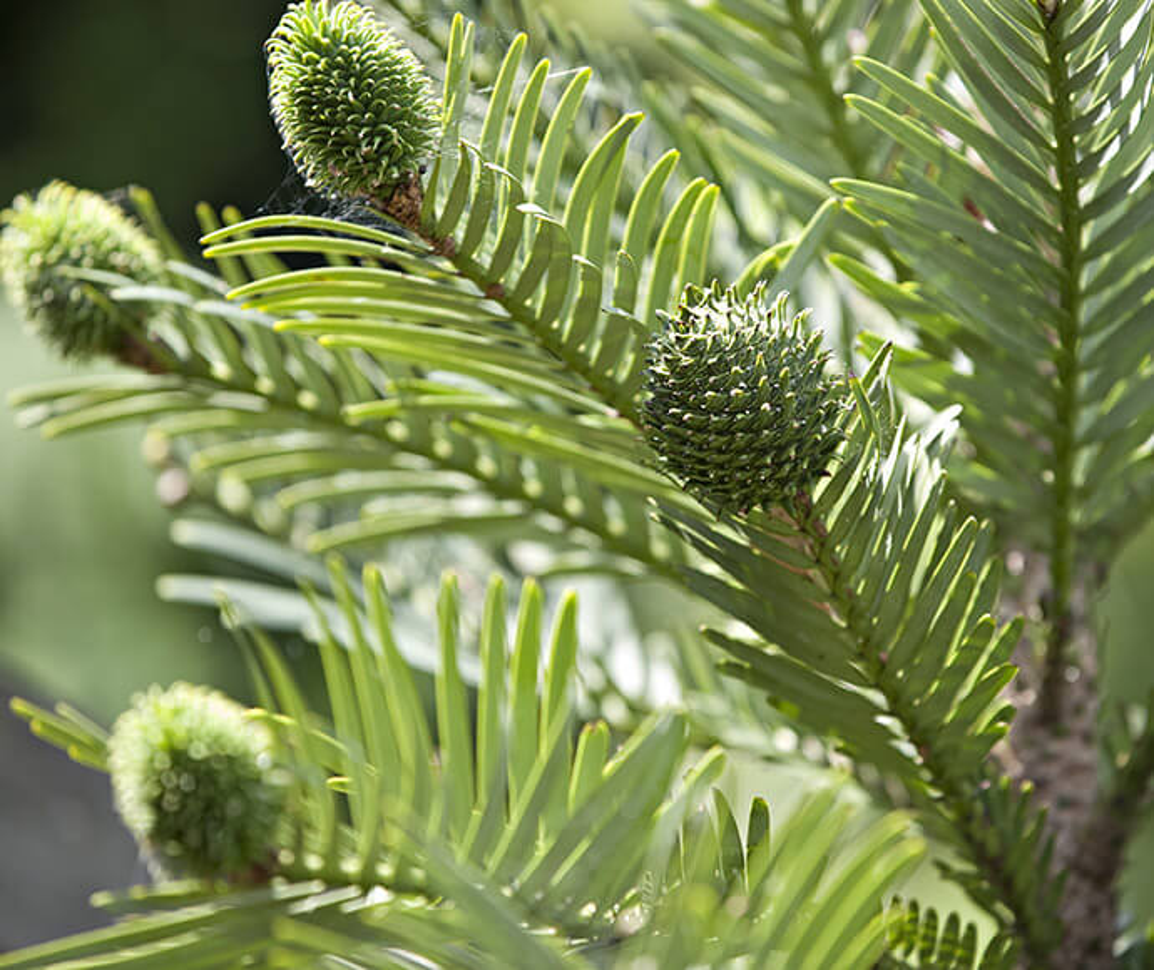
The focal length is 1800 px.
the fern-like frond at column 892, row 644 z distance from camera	19.2 inches
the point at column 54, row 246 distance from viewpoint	24.1 inches
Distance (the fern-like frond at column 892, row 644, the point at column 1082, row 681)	6.5 inches
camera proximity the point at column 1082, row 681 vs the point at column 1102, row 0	The point at column 1102, row 0
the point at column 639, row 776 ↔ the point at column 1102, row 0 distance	8.9 inches
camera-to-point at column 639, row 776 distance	17.5 inches
